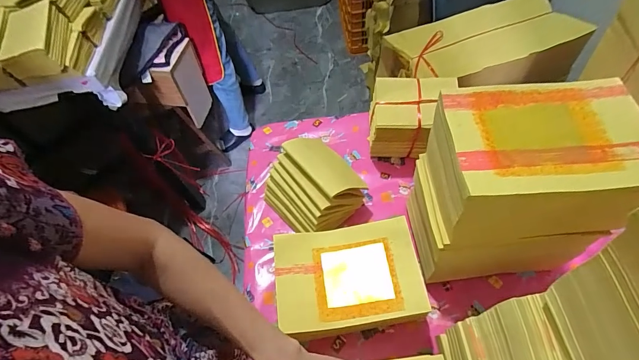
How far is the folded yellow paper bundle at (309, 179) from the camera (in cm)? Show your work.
Edges: (282, 144), (352, 215)
Real size ~ 19.7 cm
Size in pixels = sqrt((352 - 282)**2 + (215 - 144)**2) = 100 px
Focal length ~ 340 px
Distance from the camera = focal length * real size / size in pixels = 340 * 19.7 / 100 = 67.0 cm
